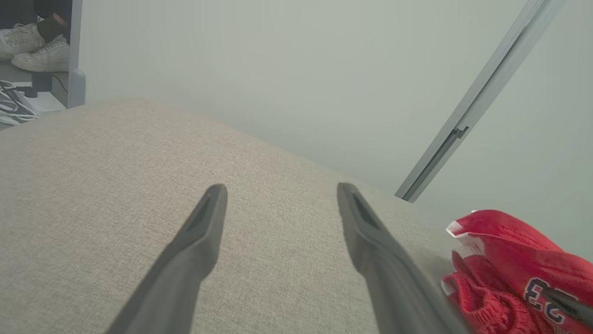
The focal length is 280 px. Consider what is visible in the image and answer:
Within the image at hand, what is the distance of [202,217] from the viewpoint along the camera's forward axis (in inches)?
3.38

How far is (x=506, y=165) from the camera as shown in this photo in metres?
0.756

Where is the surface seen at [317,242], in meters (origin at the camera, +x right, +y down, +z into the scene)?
(0.023, 0.080, 0.293)

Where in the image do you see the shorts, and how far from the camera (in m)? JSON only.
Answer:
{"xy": [519, 283], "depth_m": 0.250}

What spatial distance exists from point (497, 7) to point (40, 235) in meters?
0.850

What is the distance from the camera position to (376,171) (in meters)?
0.790

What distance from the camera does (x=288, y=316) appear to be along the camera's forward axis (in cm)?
21.0

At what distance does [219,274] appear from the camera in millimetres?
218

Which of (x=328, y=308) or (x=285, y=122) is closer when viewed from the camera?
(x=328, y=308)

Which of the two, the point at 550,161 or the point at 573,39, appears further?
the point at 550,161

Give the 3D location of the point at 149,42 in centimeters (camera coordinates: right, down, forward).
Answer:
(-36.7, -31.0, 67.7)

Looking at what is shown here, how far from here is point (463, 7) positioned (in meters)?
0.610

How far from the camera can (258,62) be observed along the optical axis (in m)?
0.683

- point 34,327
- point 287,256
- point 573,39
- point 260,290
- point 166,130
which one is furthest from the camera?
point 573,39

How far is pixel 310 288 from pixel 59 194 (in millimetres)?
231

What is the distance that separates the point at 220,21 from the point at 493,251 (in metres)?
0.678

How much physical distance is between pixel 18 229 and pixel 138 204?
0.277 feet

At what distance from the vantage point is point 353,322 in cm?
22.7
